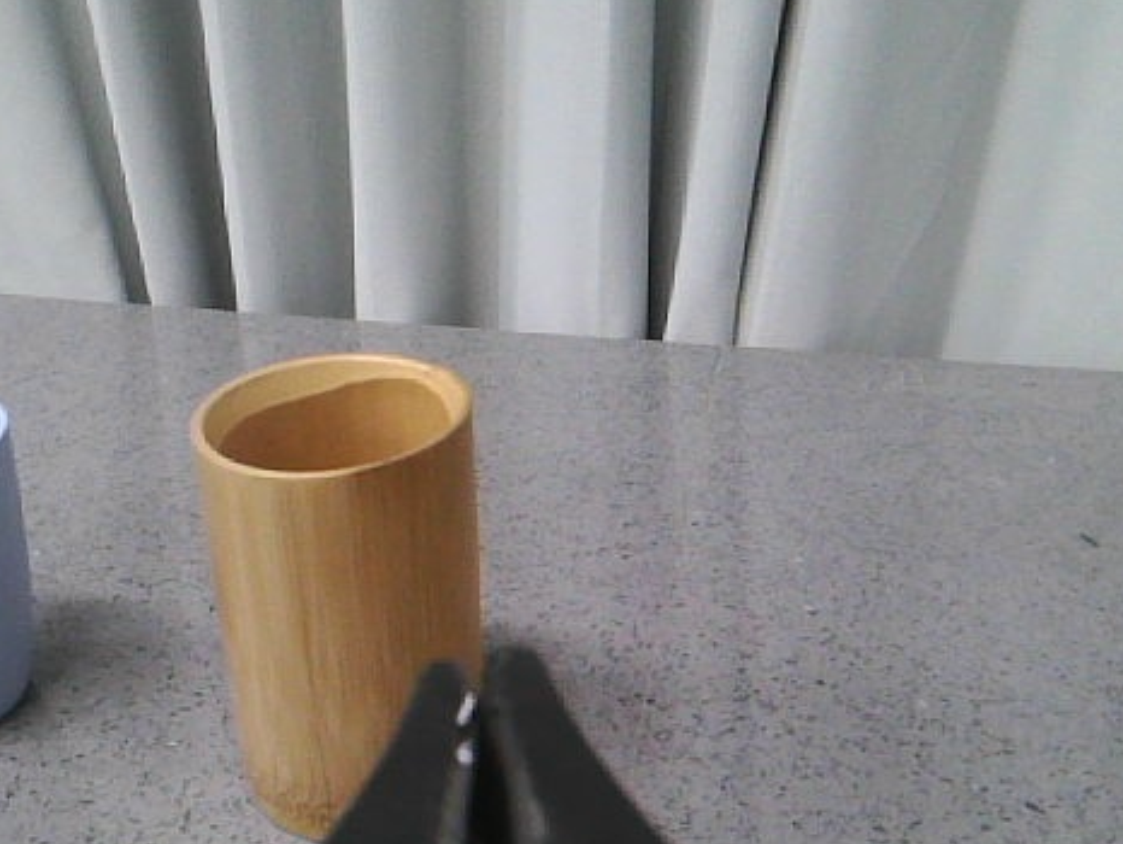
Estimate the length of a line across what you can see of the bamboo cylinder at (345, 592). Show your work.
Real span ~ 7.3 cm
Edges: (223, 612), (477, 572)
Span in pixels = sqrt((477 - 223)**2 + (612 - 572)**2) = 257 px
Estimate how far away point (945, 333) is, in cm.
71.2
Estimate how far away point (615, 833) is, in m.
0.080
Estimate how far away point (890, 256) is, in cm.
68.1
